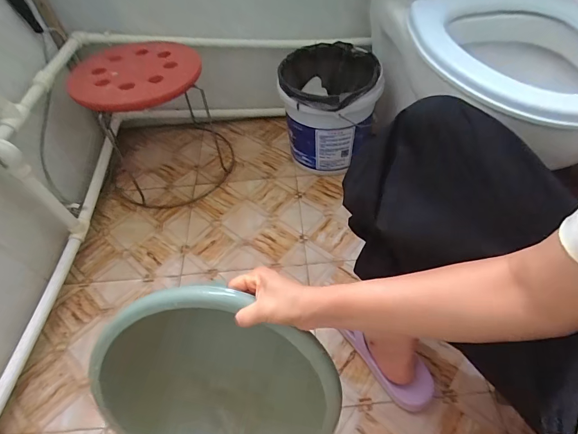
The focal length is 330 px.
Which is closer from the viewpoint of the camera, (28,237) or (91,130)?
(28,237)

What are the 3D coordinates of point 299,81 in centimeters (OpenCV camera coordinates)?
(3.0, -38.8, 93.4)

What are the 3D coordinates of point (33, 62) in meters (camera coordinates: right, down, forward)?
(-0.564, -0.341, 0.722)

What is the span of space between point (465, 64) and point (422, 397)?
55.2 centimetres

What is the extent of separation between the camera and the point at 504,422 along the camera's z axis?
1.807ft

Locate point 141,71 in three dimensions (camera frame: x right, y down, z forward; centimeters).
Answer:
(-33.8, -33.2, 74.7)

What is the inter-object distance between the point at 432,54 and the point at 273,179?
0.530 m

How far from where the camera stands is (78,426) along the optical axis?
57.6 cm

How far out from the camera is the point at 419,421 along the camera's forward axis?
0.567m

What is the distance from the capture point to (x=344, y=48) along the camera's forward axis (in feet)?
2.761

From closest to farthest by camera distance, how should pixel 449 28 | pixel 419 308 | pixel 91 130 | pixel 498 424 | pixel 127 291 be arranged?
1. pixel 419 308
2. pixel 498 424
3. pixel 449 28
4. pixel 127 291
5. pixel 91 130

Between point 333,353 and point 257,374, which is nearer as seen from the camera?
point 257,374

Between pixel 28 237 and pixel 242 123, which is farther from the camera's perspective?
pixel 242 123

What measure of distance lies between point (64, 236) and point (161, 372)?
18.46 inches

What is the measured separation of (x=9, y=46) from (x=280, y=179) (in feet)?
2.184

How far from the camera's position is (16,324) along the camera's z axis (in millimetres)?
649

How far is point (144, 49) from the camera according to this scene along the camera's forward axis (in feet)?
2.641

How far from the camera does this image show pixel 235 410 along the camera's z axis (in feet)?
1.805

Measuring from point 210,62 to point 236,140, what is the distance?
240 millimetres

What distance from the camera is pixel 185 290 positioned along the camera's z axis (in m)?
0.394

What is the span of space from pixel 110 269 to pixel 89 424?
322 millimetres

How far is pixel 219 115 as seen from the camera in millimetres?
1068

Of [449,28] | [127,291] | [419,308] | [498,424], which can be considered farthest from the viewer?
[127,291]
